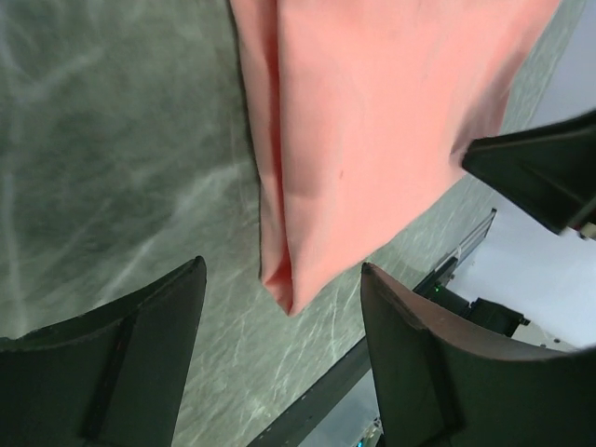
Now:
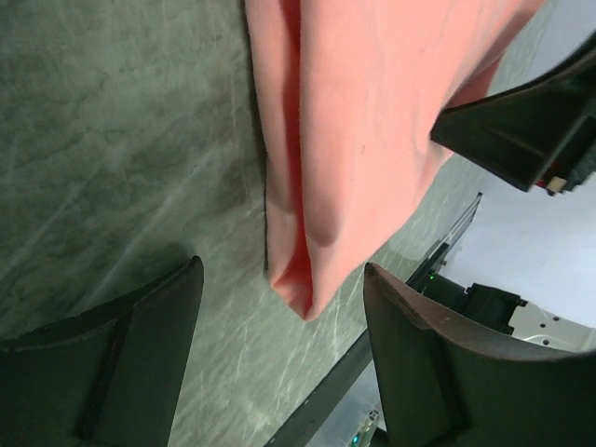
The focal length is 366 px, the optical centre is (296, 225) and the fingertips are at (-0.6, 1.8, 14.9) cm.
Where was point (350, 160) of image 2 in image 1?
[326, 184]
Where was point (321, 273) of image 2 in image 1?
[301, 275]
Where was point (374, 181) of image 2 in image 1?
[358, 200]
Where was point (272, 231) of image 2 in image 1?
[264, 238]
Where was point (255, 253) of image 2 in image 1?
[251, 257]
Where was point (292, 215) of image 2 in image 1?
[281, 227]
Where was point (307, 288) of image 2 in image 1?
[290, 287]
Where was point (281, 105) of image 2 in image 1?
[269, 140]
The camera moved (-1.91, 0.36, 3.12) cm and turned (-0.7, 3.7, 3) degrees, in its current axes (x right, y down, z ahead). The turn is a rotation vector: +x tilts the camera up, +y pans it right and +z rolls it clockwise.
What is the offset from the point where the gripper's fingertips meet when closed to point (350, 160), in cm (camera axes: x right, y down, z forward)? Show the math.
Same point in image 1: (326, 184)
Lens distortion: small
With the camera's turn undone = (326, 184) rotated by (0.7, -3.7, -3) degrees = (300, 179)
Parallax in x = 300 - 350 = -50 px
Pixels from centre = 300 - 296 = 4 px
Depth = (focal length * move right - pixels from centre * move ahead) / parallax = (366 * (-1.91) - 4 * 3.12) / (-50) = (-699.06 - 12.48) / (-50) = -711.54 / (-50) = 14.2 cm
Right of the camera = (x - centre x) * depth / focal length = (350 - 296) * 14.2 / 366 = 2.1 cm
Down from the camera = (y - centre y) * depth / focal length = (160 - 225) * 14.2 / 366 = -2.5 cm
Offset = (right, down, depth) - fingertips = (2.1, -2.5, 14.2) - (-0.6, 1.8, 14.9) = (2.7, -4.3, -0.7) cm
Between the fingers? no
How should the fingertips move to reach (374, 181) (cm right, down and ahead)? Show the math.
Same point in image 1: (358, 200)
Lens distortion: small
With the camera's turn undone = (358, 200) rotated by (0.7, -3.7, -3) degrees = (332, 193)
Parallax in x = 332 - 374 = -42 px
Pixels from centre = 332 - 296 = 36 px
Depth = (focal length * move right - pixels from centre * move ahead) / parallax = (366 * (-1.91) - 36 * 3.12) / (-42) = (-699.06 - 112.32) / (-42) = -811.38 / (-42) = 19.3 cm
Right of the camera = (x - centre x) * depth / focal length = (374 - 296) * 19.3 / 366 = 4.1 cm
Down from the camera = (y - centre y) * depth / focal length = (181 - 225) * 19.3 / 366 = -2.3 cm
Offset = (right, down, depth) - fingertips = (4.1, -2.3, 19.3) - (-0.6, 1.8, 14.9) = (4.7, -4.1, 4.4) cm
Between the fingers? no
